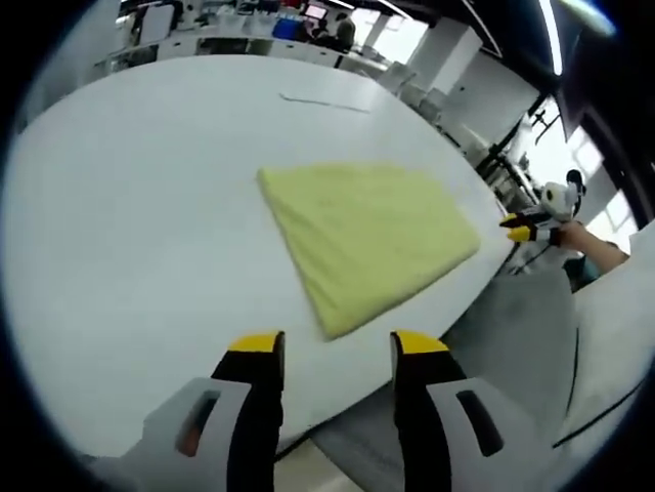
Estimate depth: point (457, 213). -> roughly 0.403 metres
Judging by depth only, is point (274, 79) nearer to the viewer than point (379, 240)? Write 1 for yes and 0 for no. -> 0
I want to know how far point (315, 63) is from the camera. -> roughly 1.800 metres
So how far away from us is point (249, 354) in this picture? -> roughly 0.081 metres
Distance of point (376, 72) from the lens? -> roughly 2.301 metres
